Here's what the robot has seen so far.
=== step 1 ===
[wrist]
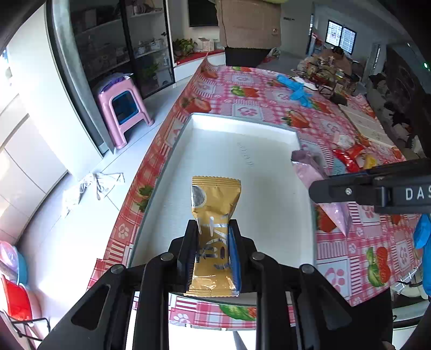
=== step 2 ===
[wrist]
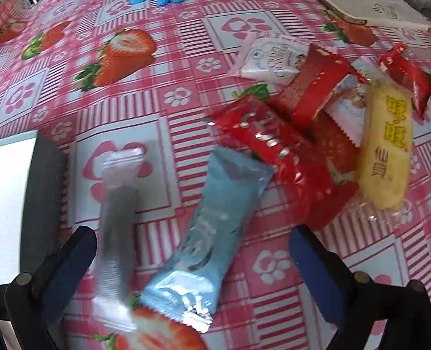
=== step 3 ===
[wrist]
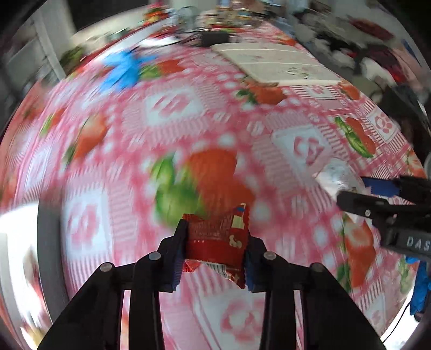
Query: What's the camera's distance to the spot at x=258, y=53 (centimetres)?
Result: roughly 24.9 centimetres
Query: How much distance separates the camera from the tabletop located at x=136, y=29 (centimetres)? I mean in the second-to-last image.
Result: roughly 19.9 centimetres
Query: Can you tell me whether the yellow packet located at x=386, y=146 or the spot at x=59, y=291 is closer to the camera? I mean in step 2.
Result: the spot at x=59, y=291
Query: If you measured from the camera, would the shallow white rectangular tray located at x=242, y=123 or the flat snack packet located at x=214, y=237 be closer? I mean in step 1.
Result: the flat snack packet
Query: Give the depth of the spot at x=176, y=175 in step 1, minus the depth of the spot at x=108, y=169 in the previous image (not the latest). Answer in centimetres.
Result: 11.7 centimetres
